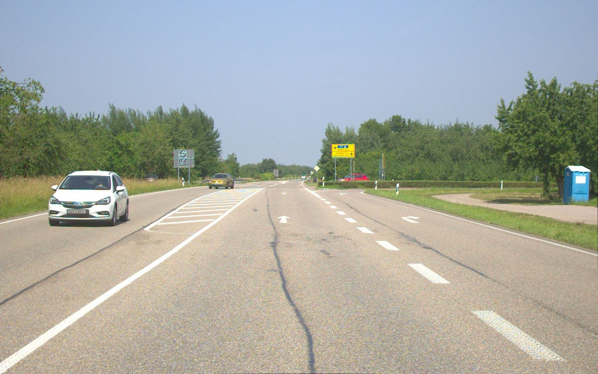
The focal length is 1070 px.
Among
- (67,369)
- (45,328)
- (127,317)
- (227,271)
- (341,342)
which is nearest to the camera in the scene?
(67,369)

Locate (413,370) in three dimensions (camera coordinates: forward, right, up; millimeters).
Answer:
(8221, 896, -1432)

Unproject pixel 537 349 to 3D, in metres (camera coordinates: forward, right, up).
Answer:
(9.15, 2.06, -1.42)

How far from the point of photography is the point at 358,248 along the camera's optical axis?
21.3 metres

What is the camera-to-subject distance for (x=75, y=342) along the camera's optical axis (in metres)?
9.31

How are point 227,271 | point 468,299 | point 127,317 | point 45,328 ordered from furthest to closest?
point 227,271 > point 468,299 > point 127,317 > point 45,328

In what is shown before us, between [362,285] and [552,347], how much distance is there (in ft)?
17.1

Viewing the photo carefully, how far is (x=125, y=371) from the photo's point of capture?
26.3ft

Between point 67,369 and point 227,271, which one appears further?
point 227,271

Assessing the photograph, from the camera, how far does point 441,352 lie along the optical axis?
29.4 ft

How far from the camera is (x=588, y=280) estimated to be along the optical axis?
49.0 ft

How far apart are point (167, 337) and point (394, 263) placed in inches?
333

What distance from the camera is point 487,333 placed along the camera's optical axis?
10036mm

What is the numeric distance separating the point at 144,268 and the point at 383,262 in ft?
13.0

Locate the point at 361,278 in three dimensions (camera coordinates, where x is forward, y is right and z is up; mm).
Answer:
(15118, 915, -1341)

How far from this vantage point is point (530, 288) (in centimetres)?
1390

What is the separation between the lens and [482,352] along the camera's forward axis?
8.91 meters

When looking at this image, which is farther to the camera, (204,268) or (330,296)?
(204,268)

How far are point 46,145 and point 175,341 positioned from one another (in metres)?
72.6

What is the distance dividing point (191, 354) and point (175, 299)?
12.6 feet

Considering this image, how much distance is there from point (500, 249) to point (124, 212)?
12473 millimetres

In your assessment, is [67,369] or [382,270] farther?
[382,270]

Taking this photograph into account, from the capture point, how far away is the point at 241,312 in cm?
1146
